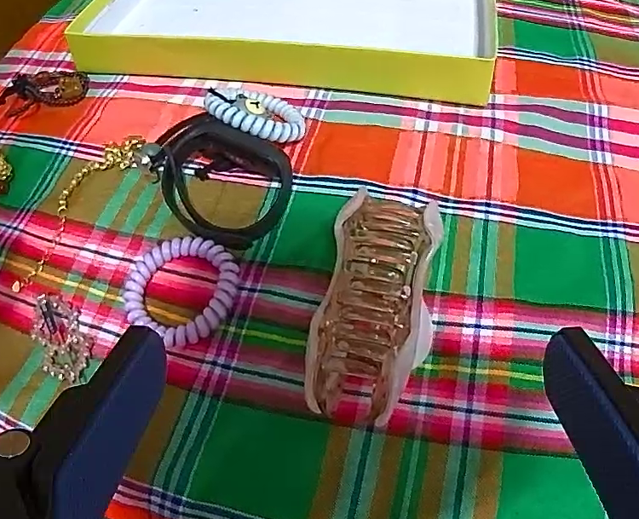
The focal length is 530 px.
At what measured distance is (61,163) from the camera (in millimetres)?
282

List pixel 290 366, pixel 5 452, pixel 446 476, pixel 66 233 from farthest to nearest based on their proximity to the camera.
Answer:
pixel 66 233, pixel 290 366, pixel 446 476, pixel 5 452

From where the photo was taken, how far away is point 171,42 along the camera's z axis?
0.937 ft

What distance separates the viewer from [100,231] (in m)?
0.252

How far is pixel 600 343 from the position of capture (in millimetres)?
199

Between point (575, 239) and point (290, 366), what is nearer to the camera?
point (290, 366)

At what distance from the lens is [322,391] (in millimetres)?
169

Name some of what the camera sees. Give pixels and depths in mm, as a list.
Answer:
- plaid cloth (610, 219): 233 mm
- empty yellow box (269, 53): 279 mm

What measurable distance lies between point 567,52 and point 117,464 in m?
0.348

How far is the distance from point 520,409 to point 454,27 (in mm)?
255

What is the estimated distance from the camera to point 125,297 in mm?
222

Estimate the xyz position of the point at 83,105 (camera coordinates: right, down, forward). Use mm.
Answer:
(-156, -96, 308)

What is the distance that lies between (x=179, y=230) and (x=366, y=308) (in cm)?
11.4

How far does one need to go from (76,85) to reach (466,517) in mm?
331

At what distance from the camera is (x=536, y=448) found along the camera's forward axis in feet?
0.586

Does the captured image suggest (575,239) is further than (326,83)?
No

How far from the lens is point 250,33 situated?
13.00 inches

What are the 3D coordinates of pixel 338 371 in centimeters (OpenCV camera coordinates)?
(0.6, 3.6, 16.7)
